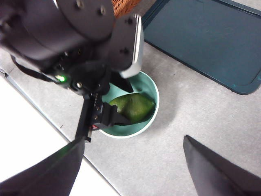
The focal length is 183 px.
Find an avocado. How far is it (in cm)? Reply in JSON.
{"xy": [132, 107], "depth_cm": 29.7}
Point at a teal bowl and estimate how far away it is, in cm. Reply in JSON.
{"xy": [154, 92], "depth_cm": 30.5}
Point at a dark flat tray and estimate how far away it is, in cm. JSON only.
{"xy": [204, 40], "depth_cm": 36.0}
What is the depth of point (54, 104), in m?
0.398
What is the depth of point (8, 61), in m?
0.476
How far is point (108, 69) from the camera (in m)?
0.222
